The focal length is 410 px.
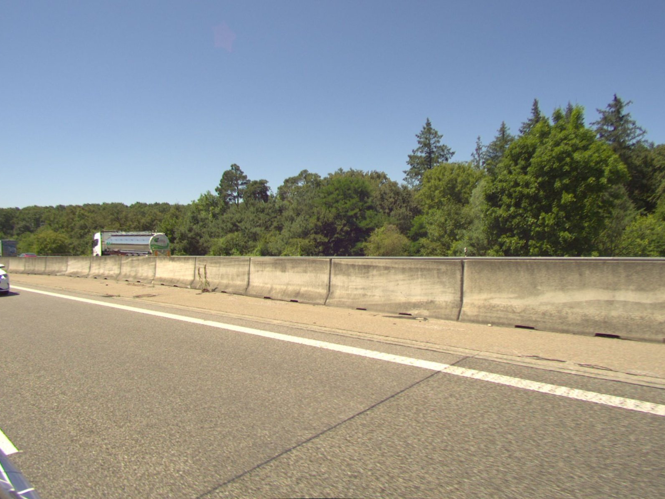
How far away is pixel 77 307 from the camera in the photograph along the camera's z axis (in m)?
11.4

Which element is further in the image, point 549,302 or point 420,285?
point 420,285

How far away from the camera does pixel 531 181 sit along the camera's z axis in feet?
89.2

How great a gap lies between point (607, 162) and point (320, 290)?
23.9m

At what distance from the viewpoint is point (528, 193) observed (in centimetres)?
2726

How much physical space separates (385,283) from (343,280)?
122 cm

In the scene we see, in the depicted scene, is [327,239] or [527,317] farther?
[327,239]

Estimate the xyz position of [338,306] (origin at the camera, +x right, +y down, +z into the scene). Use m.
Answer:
(0.13, 1.34, 10.01)

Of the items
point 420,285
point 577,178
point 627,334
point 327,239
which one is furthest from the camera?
point 327,239

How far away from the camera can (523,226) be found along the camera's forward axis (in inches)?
1102

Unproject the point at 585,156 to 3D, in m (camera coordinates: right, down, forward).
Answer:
(15.32, -5.46, 25.58)

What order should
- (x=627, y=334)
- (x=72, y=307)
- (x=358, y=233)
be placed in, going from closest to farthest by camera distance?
1. (x=627, y=334)
2. (x=72, y=307)
3. (x=358, y=233)

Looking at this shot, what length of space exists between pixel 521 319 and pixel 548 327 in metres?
0.43

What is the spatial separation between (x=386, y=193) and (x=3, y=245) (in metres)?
73.4

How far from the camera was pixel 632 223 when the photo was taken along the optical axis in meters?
31.3

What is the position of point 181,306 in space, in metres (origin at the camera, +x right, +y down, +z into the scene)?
(-4.12, 1.52, 11.23)

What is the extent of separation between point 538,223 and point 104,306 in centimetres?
2568

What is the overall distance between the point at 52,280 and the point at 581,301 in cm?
2567

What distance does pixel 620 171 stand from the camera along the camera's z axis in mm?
26439

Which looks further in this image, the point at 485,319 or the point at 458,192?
the point at 458,192

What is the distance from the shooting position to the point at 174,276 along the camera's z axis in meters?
16.3

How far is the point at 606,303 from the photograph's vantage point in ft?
21.7

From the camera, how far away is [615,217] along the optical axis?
90.3 feet
